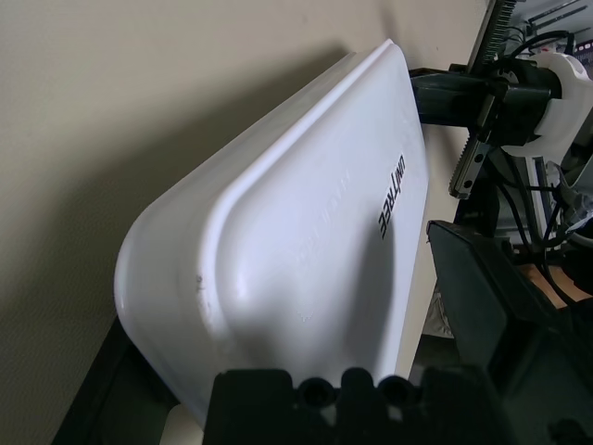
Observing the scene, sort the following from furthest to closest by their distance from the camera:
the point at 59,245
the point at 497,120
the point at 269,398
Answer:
the point at 497,120
the point at 59,245
the point at 269,398

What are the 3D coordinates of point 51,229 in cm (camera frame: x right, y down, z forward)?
(-5.8, 0.1, 8.6)

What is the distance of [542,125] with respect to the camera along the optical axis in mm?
237

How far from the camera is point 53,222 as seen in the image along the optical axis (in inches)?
3.38

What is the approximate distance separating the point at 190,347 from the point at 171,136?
69 millimetres

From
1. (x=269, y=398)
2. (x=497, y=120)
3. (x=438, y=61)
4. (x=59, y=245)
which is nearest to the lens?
(x=269, y=398)

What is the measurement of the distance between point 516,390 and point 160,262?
0.077m

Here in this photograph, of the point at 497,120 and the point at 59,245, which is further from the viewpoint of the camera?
the point at 497,120

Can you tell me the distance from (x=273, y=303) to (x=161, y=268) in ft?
0.074

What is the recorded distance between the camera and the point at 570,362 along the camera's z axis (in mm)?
64

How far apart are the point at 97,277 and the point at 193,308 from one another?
1.82 inches

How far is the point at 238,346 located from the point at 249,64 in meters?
0.112

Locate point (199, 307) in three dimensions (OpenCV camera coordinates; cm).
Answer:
(-1.7, 1.4, 6.3)

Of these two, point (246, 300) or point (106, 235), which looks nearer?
point (246, 300)

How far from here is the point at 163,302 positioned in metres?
0.067

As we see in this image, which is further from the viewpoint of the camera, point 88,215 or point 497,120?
point 497,120

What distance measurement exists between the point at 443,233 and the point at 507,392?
4.8 cm

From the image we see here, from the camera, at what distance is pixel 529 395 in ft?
0.239

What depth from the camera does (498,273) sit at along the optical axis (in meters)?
0.086

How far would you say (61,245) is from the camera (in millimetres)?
88

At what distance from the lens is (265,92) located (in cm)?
14.9

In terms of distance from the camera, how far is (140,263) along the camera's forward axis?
0.071 meters

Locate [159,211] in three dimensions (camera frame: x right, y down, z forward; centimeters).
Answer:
(-2.8, -0.3, 7.5)
